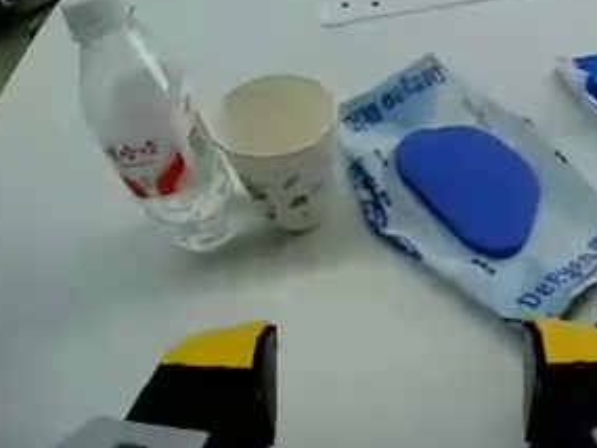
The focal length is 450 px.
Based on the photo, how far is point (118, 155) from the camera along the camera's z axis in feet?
0.690

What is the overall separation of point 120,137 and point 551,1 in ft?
1.493

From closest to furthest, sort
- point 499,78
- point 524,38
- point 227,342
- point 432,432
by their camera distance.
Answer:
point 227,342 < point 432,432 < point 499,78 < point 524,38

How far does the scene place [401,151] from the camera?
288 millimetres

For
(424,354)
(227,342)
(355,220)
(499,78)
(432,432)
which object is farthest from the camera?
(499,78)

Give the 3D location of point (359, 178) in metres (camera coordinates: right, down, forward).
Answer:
(0.040, -0.030, 0.289)

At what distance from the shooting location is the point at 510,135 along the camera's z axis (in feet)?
0.911

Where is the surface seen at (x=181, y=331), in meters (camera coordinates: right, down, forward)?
(-0.074, 0.068, 0.263)

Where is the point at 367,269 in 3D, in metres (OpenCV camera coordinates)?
(0.040, 0.027, 0.261)

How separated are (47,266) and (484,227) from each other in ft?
1.048

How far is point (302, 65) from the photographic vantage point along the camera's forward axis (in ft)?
1.267

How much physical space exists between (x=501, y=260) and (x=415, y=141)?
10.3cm

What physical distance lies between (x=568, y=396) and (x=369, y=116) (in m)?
0.265

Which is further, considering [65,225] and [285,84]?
[65,225]

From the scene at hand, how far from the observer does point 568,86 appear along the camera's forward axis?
0.301 m

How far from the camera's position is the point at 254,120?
25.2cm

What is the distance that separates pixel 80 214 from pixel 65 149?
0.310 ft

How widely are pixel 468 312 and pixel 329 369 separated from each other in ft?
0.269

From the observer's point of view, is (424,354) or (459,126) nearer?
(424,354)

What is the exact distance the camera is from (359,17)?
0.419 m

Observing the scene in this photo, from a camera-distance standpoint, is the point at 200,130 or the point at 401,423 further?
the point at 200,130

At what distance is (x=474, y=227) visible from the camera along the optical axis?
24.8cm

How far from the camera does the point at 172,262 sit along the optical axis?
0.292 meters
